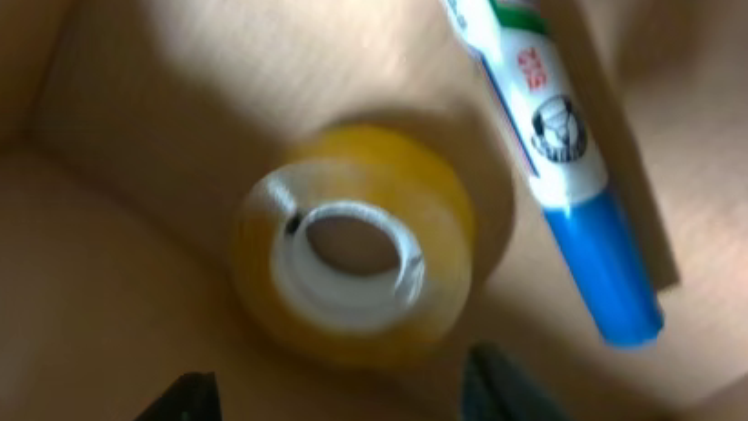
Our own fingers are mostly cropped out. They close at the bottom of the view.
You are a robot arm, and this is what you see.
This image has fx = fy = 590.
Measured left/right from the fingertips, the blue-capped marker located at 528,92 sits 0.038 metres right.
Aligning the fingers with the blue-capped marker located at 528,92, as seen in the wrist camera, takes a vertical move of 0.043 metres up.
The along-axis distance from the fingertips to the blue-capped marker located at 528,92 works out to 0.040 metres.
